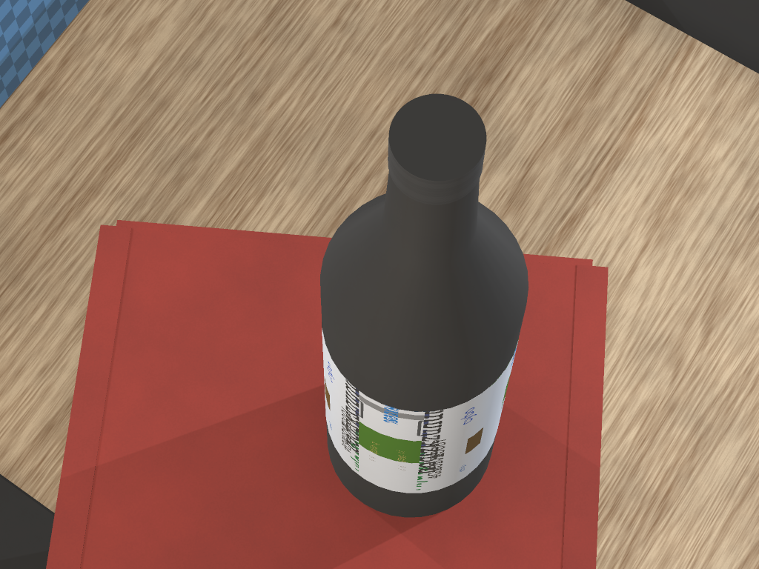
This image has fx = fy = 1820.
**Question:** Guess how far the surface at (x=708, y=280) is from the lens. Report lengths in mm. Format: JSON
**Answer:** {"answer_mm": 1471}

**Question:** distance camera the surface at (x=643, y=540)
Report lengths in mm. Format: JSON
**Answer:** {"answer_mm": 1388}

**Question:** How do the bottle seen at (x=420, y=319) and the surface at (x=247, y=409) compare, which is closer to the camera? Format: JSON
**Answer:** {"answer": "bottle seen at (x=420, y=319)"}

